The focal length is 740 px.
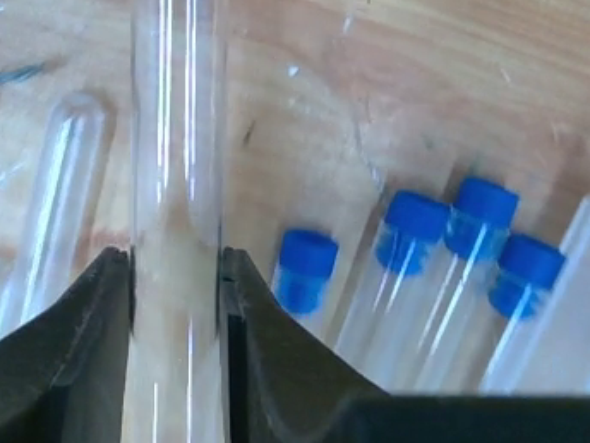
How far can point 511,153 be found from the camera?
173 mm

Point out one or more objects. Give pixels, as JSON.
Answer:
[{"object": "clear glass tube", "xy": [179, 55]}]

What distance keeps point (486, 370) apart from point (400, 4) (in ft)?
0.286

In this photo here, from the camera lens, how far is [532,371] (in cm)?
18.2

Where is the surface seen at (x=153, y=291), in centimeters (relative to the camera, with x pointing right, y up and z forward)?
(-3.3, -1.6, 17.1)

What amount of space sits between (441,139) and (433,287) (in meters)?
0.034

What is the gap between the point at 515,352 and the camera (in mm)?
181

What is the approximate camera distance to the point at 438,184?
17.3cm

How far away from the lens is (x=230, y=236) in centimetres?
17.4

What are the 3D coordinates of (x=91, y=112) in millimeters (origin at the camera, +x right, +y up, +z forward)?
(-47, 25, 164)

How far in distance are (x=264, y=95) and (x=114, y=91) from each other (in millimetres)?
34

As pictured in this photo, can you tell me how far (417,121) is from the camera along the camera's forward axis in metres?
0.170

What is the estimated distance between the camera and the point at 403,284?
0.176 m

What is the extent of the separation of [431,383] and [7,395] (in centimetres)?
12.6

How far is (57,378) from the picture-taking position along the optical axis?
0.081 metres
